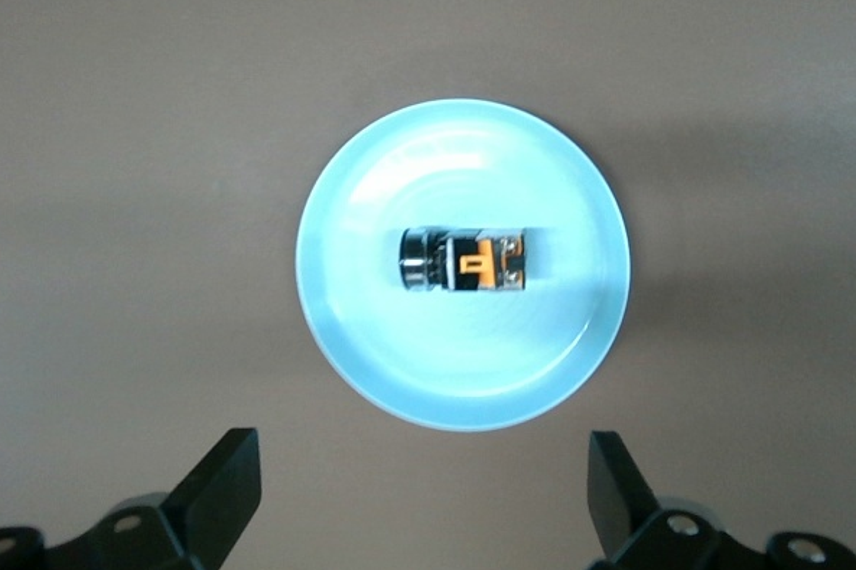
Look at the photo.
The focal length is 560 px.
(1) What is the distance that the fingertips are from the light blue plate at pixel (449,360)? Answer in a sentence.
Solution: The distance from the fingertips to the light blue plate is 16.2 centimetres.
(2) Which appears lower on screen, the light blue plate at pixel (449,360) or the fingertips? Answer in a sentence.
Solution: In the photo, the fingertips appear lower than the light blue plate at pixel (449,360).
